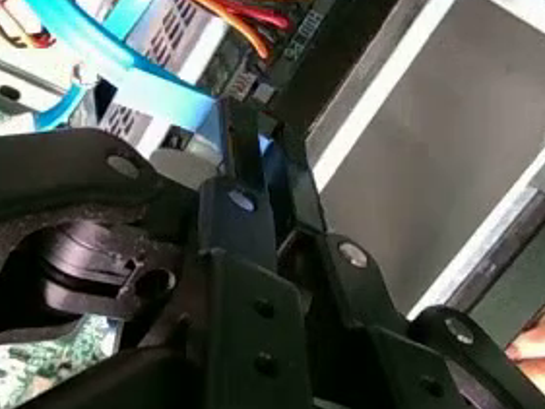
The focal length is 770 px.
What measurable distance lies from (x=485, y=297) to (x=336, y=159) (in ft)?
0.163

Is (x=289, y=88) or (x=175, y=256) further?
(x=289, y=88)

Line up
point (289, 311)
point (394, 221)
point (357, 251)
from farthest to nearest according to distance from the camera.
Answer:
point (394, 221), point (357, 251), point (289, 311)

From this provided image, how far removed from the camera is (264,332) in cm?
8.9

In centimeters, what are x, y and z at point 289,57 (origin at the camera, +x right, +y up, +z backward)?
(0.3, 3.0, -15.8)

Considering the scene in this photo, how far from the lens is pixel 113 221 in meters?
0.107

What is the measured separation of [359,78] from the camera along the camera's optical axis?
0.176 m

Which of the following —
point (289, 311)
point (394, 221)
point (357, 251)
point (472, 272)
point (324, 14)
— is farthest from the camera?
point (394, 221)

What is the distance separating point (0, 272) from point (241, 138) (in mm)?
54

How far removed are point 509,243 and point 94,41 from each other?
108 millimetres

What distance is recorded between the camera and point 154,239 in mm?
112

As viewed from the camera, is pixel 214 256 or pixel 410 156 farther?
pixel 410 156

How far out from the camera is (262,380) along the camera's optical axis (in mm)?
81

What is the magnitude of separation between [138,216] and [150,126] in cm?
7.0

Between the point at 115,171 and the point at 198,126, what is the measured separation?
1.88 inches

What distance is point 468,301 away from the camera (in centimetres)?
19.2

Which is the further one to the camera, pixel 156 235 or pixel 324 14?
pixel 324 14

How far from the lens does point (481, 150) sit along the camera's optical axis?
0.752ft

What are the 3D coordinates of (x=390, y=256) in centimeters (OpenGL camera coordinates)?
(3.7, -1.7, -24.9)

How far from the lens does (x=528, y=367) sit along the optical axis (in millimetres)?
437

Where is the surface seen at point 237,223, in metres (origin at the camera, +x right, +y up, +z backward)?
(-0.005, -0.003, -0.113)

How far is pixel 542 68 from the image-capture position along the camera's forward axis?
214mm

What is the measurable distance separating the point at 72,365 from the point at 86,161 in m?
0.285
